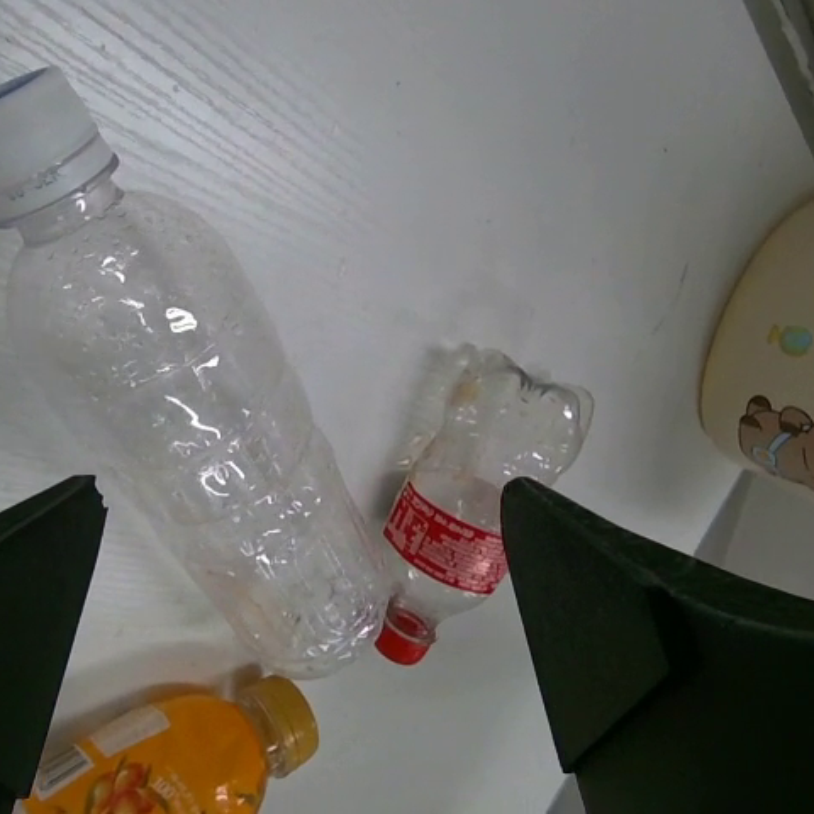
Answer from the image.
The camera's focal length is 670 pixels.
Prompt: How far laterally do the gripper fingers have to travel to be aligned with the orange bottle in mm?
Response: Left by 45 millimetres

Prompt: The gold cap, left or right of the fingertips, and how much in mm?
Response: Left by 16 millimetres

